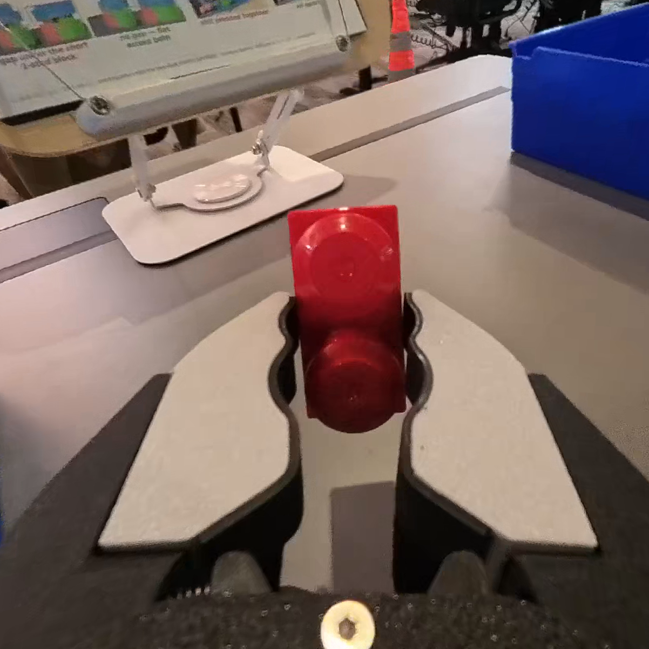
From point column 100, row 362, how far is the sheet stand seen at column 223, row 197?
a: 37 cm b: 22 cm
Answer: b
How far back from the lens is the sheet stand seen at column 223, row 197?
a: 45 cm b: 19 cm c: 30 cm
Answer: a
How far off is point column 335, row 83 from whoever took this picture?
a: 336 cm b: 495 cm c: 729 cm d: 229 cm
Answer: a
Camera distance of point column 402, row 360?
a: 3 cm b: 13 cm c: 6 cm d: 27 cm
Answer: b
